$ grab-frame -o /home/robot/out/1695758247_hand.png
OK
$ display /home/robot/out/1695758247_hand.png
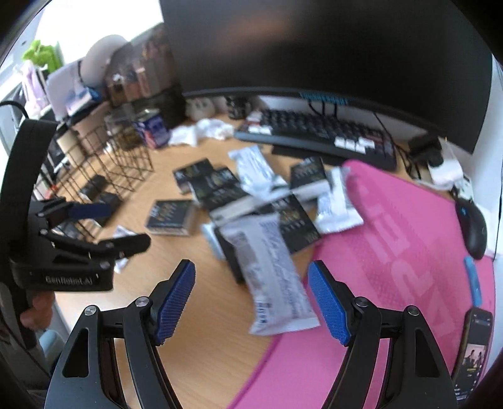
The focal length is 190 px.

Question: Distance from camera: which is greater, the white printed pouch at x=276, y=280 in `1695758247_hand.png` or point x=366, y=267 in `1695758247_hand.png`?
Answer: Point x=366, y=267 in `1695758247_hand.png`.

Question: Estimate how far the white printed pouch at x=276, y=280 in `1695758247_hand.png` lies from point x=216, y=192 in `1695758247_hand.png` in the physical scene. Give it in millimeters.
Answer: Roughly 141 mm.

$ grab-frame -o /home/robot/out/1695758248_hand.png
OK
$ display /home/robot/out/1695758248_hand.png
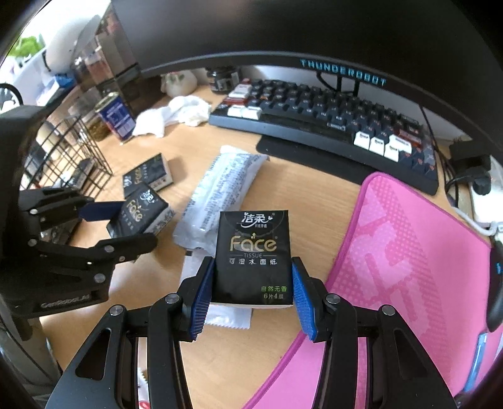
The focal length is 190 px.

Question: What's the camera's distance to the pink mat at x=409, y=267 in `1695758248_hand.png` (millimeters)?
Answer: Roughly 119 mm.

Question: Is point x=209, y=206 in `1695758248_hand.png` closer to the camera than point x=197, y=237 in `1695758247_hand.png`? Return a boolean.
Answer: True

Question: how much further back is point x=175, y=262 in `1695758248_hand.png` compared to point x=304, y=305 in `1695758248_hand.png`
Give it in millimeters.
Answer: Roughly 81 mm.

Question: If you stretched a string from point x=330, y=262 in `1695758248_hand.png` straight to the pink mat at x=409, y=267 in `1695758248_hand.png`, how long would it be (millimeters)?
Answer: Roughly 75 mm.

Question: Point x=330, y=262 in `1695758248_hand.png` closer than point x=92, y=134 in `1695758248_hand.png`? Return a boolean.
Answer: True

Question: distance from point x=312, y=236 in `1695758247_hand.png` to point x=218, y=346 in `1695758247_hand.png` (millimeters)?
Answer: Roughly 136 mm.

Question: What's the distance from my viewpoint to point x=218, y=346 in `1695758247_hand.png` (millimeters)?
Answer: Roughly 141 mm.

